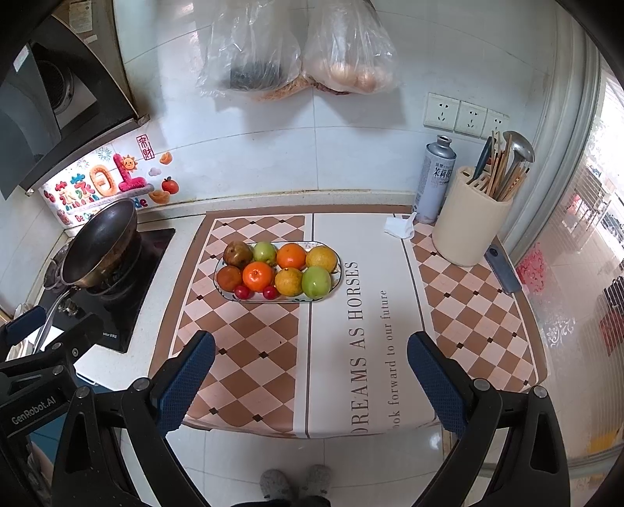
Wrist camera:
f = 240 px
Q: Keeping the cream utensil holder at column 468, row 222 where it is, which way must the yellow-green citrus at column 288, row 281 be moved to reach it, right or left?
A: Right
Q: Which side of the image would the small green apple at column 265, row 251 move toward on its way to the crumpled tissue, the left or the right?
A: Right
Q: Would the larger green apple at column 316, row 282 turn out too wide for fingers spreading to 80mm? Return a boolean.
A: False
Q: For grasp planning: is the width of the yellow-green citrus at column 288, row 281 more than 25mm? Return a boolean.
A: True
